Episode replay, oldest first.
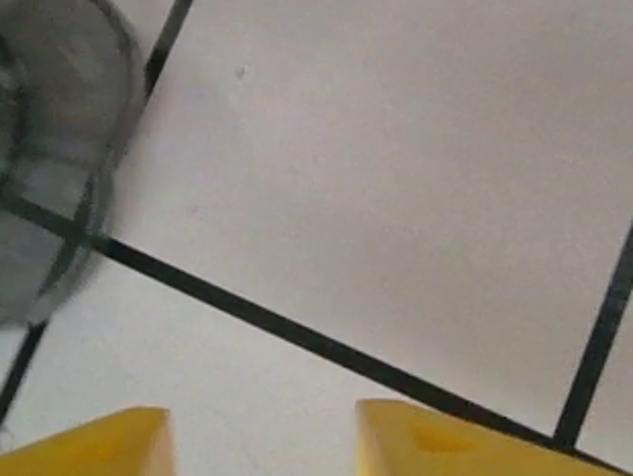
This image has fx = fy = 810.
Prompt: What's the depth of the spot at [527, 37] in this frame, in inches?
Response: 6.1

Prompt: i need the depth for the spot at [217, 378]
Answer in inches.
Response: 6.2

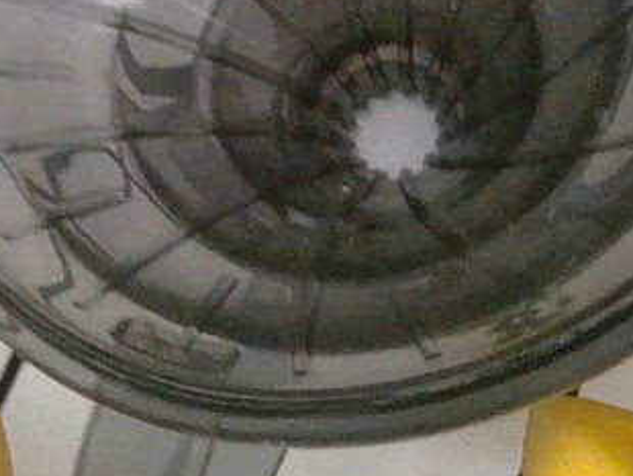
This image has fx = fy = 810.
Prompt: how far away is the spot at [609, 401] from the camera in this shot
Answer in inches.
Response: 5.6

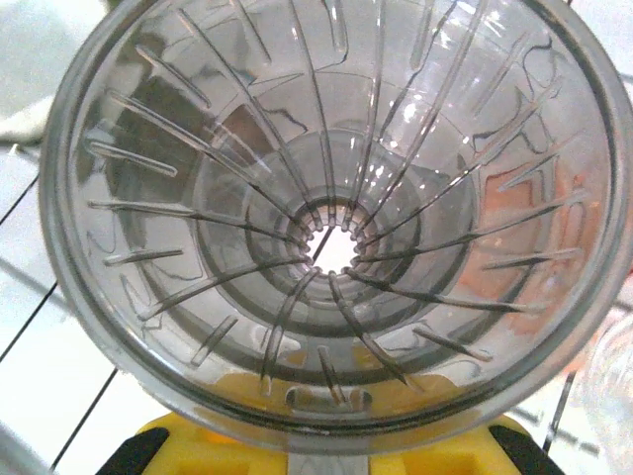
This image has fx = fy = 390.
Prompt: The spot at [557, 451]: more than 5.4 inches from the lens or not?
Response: yes

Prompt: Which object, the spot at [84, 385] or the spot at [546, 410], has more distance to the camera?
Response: spot at [84, 385]

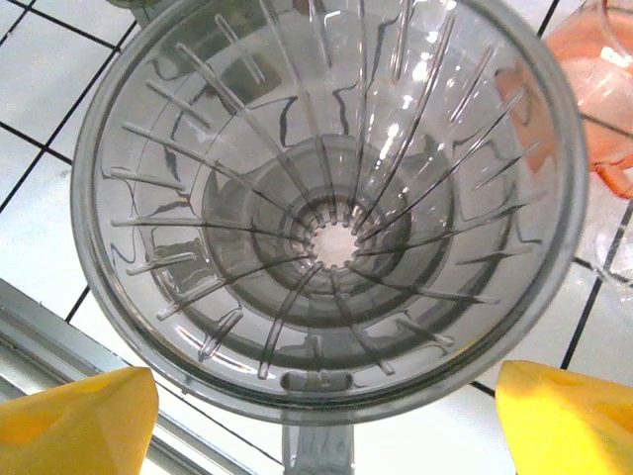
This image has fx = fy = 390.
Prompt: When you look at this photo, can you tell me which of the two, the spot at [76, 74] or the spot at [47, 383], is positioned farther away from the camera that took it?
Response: spot at [76, 74]

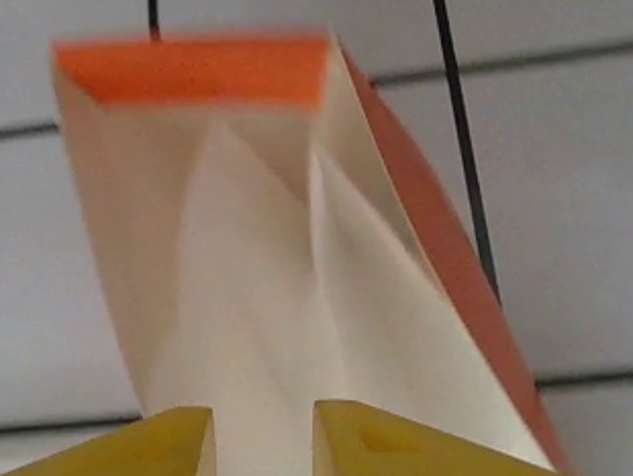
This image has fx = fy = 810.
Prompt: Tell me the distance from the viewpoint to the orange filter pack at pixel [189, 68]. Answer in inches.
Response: 5.3

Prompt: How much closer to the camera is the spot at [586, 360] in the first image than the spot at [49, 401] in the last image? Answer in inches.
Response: 4.1

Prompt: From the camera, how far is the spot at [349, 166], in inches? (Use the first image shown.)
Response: 6.2

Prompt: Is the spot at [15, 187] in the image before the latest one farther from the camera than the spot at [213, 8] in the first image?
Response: yes

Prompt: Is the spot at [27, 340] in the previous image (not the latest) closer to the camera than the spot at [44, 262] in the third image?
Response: yes

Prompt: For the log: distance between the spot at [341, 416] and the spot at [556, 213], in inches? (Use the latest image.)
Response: 7.1

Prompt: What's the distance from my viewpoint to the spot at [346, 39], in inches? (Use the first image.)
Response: 6.3

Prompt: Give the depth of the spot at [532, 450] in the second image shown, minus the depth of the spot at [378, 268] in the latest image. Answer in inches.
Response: -1.5

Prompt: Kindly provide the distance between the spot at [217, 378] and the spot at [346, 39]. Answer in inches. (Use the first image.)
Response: 2.8

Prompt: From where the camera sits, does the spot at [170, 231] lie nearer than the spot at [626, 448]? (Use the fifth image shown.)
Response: yes

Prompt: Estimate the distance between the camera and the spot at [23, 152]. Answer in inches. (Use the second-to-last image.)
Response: 12.0

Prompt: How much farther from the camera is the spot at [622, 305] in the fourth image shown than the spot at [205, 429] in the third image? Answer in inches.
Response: 6.9

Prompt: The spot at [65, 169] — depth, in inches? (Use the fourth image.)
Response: 11.8

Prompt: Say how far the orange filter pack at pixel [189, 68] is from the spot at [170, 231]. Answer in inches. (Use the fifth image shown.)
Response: 1.1

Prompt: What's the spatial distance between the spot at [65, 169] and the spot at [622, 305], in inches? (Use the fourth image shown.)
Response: 15.7

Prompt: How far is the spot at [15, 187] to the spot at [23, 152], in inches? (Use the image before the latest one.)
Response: 1.1

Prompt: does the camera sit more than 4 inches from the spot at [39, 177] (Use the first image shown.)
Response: yes

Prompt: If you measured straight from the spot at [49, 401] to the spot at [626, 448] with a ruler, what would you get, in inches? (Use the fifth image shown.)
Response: 6.6

